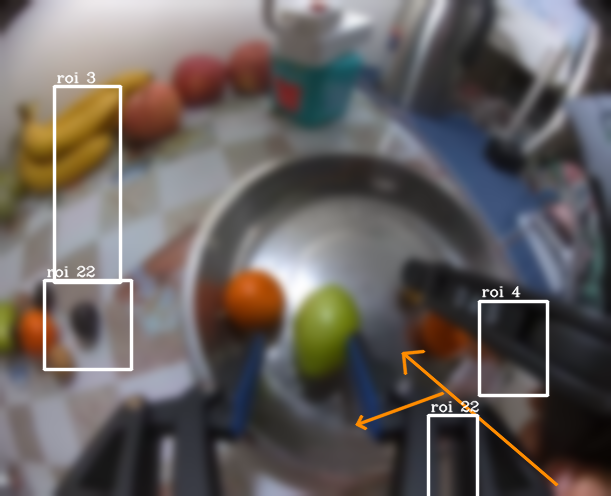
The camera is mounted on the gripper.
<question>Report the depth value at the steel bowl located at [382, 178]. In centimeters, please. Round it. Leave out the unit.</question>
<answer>21</answer>
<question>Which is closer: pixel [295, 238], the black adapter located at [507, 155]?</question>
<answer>pixel [295, 238]</answer>
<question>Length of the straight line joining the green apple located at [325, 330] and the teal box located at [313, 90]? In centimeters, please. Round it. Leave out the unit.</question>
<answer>22</answer>
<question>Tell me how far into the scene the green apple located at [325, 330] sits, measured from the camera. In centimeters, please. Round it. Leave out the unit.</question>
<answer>12</answer>
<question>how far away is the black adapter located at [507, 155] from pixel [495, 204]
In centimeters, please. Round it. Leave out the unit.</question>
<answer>10</answer>
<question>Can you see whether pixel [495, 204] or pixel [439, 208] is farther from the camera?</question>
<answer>pixel [495, 204]</answer>
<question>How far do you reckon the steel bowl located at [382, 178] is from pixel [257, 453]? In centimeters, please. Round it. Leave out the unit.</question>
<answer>23</answer>
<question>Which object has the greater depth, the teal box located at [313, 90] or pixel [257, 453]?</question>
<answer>teal box located at [313, 90]</answer>
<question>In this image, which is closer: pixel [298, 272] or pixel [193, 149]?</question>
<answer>pixel [298, 272]</answer>
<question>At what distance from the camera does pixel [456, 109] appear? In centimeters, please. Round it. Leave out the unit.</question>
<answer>37</answer>
